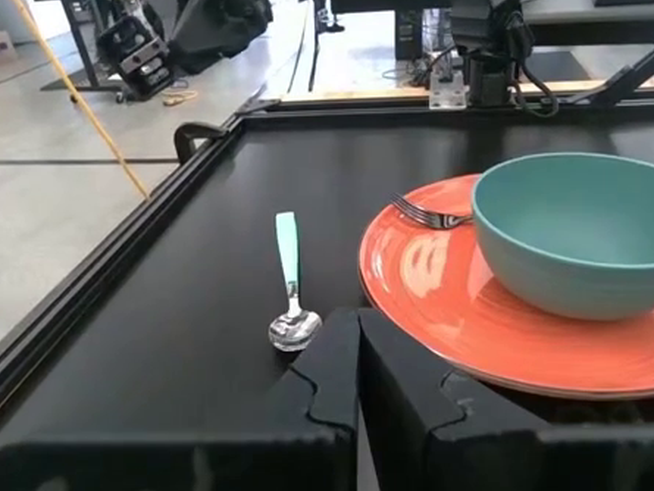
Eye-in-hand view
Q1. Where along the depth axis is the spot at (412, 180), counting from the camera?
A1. 527 millimetres

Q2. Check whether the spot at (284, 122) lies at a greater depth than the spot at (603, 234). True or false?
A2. true

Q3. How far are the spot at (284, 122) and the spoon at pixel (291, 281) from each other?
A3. 384 millimetres

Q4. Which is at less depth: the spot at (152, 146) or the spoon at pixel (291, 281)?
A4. the spoon at pixel (291, 281)

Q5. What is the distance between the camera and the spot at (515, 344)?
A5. 304 millimetres

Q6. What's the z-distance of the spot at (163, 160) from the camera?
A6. 2638 millimetres

